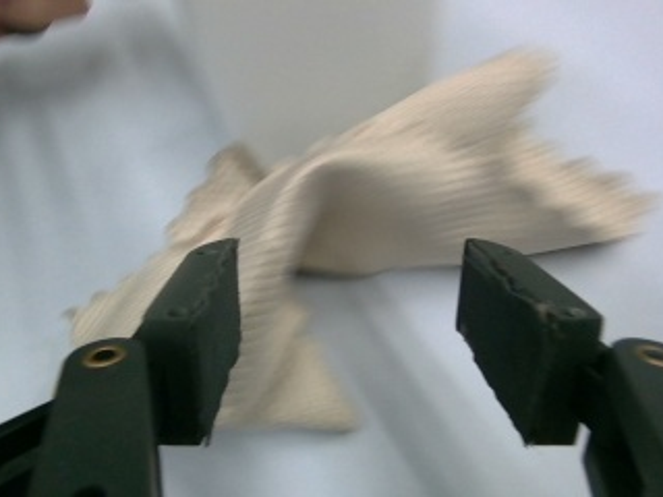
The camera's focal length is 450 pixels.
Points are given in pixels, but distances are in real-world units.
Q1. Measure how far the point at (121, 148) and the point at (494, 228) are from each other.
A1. about 0.183 metres

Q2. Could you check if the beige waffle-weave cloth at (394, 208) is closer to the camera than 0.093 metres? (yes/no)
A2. no

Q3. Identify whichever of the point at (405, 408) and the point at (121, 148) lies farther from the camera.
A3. the point at (121, 148)

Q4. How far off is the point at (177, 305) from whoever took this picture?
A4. about 0.070 metres

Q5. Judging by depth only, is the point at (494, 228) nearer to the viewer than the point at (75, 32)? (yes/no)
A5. yes

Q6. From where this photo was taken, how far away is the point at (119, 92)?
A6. about 0.251 metres

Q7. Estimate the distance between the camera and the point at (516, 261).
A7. about 0.089 metres

